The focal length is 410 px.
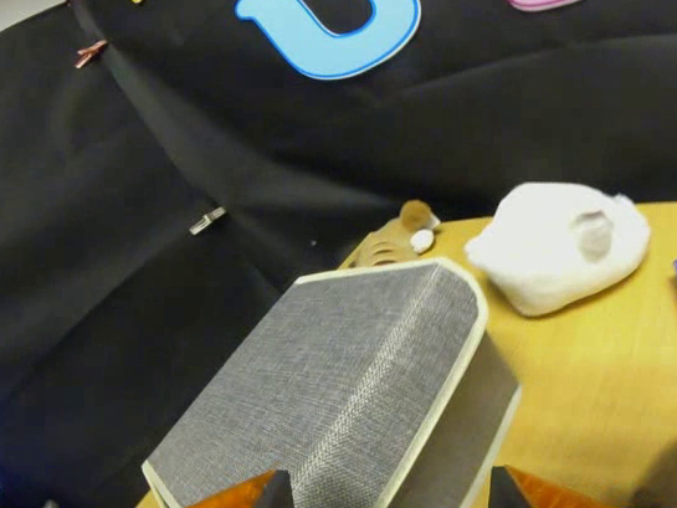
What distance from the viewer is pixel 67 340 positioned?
80.7cm

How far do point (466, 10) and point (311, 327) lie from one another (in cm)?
52.0

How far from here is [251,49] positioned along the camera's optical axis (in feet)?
2.30

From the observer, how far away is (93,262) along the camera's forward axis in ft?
2.88

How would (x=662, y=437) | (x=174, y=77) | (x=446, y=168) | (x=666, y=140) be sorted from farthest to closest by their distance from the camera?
(x=174, y=77) → (x=446, y=168) → (x=666, y=140) → (x=662, y=437)

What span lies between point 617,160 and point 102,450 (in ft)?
4.15

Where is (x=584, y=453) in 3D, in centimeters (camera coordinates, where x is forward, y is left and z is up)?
(24.0, -19.1, -17.6)

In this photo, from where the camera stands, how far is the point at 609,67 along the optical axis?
1.305 ft

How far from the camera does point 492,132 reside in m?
0.58

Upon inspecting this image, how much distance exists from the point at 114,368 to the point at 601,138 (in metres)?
1.11

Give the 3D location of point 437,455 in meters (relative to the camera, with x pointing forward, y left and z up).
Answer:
(0.241, -0.066, -0.157)

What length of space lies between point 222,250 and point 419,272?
0.86 meters

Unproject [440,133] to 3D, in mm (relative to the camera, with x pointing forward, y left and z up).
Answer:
(642, -161, 236)

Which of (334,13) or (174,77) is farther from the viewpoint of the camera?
(174,77)

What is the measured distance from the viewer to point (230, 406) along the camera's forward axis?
10.95 inches

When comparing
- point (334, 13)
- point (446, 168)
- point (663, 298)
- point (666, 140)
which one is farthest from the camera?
point (446, 168)

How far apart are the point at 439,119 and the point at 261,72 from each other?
1.231 ft

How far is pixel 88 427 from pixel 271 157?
86.7 centimetres

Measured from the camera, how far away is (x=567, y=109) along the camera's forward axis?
481mm

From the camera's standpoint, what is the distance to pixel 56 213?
0.85 m

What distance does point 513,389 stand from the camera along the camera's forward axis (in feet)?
1.07

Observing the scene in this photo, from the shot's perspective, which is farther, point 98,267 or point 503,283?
point 98,267

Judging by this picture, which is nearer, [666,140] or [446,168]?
[666,140]
